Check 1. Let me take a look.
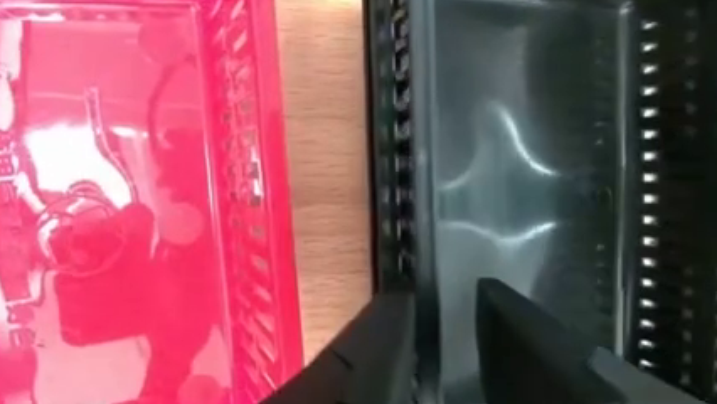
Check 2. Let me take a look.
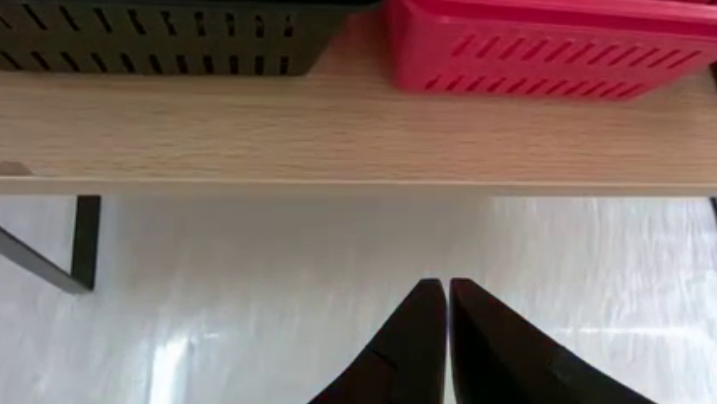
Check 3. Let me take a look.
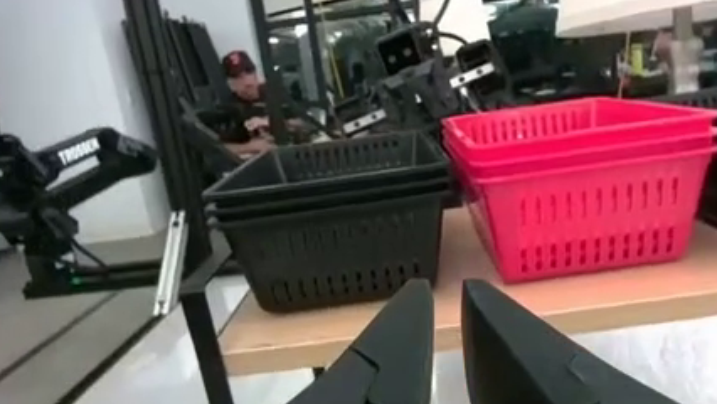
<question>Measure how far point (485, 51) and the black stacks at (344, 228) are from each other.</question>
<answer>about 398mm</answer>
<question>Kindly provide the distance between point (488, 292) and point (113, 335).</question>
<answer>about 694mm</answer>
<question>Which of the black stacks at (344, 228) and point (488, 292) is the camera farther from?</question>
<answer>the black stacks at (344, 228)</answer>
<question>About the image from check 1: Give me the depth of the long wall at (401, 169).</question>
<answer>about 111mm</answer>
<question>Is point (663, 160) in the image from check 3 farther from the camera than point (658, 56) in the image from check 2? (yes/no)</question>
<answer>yes</answer>
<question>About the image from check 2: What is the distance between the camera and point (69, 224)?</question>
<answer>about 301mm</answer>
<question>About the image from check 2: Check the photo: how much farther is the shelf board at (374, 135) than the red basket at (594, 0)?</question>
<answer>about 42mm</answer>
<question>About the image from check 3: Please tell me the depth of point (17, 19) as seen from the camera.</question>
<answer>about 2670mm</answer>
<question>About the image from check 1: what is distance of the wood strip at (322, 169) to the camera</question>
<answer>about 174mm</answer>
